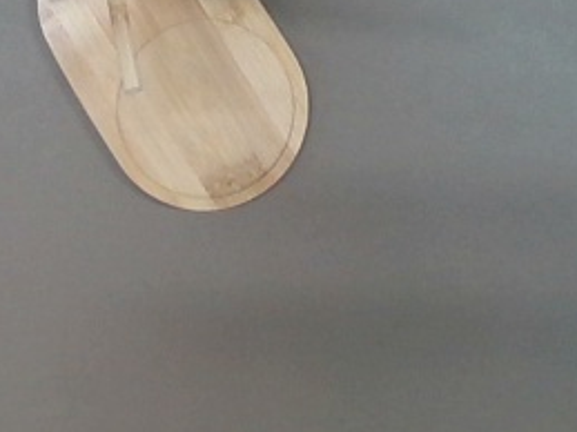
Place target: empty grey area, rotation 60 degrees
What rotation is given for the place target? The rotation given for the place target is 60 degrees.
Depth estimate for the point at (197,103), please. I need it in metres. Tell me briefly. Roughly 0.58 m.
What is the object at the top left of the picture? A light wooden board
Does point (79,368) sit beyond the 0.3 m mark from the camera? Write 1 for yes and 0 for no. 1
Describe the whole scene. A light wooden board with a rounded end reaches into the picture from the top left, with a small pale stick-like piece near its upper part. The rest of the view is a plain grey surface with soft shadows.
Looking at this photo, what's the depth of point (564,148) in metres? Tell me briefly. About 0.64 m from the camera.
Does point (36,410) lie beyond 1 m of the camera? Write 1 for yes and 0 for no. 0
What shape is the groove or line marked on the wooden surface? Roughly circular
